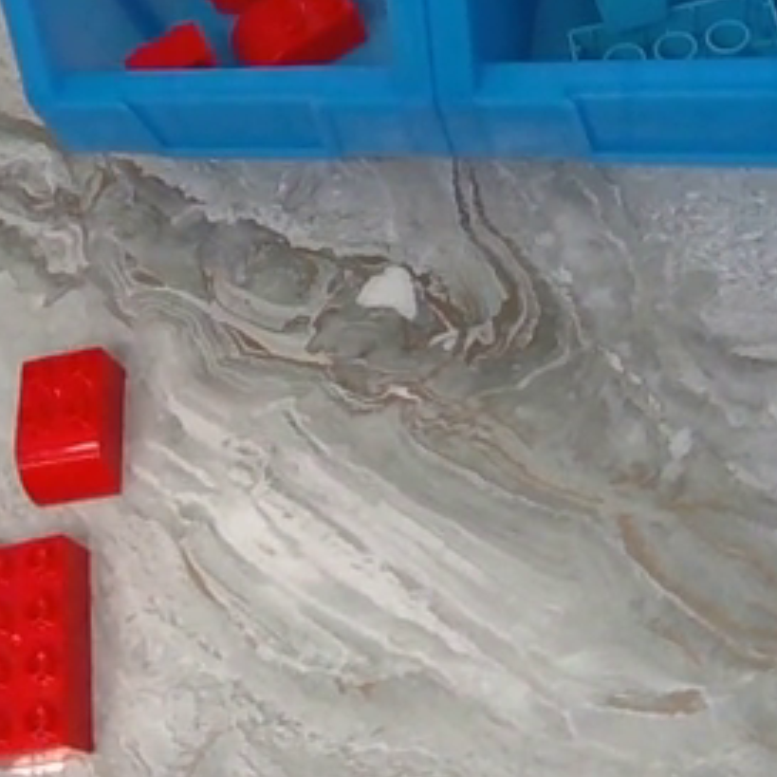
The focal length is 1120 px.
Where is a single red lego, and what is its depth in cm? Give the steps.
Position in the image: (69, 425)
Edge pixels: (69, 351), (69, 502)
Span in pixels = 502 - 351 = 151 px
True span: about 5.1 cm
Distance = focal length * true span / span in pixels = 1120 * 5.1 / 151 = 37.8 cm
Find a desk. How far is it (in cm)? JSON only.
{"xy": [621, 414], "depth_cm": 33.0}
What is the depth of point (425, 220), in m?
0.387
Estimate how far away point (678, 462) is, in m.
0.317
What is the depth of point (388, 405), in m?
0.357
